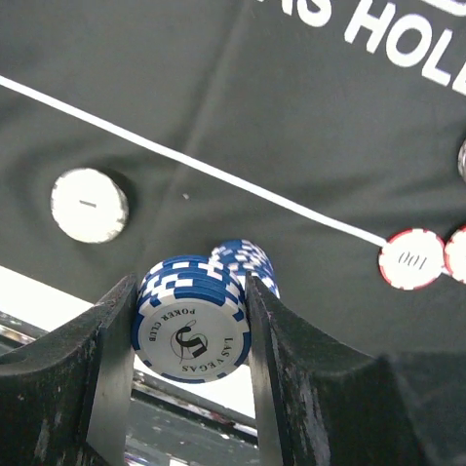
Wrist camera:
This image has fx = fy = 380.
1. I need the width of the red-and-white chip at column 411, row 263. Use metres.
0.04
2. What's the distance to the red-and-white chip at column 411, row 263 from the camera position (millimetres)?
237
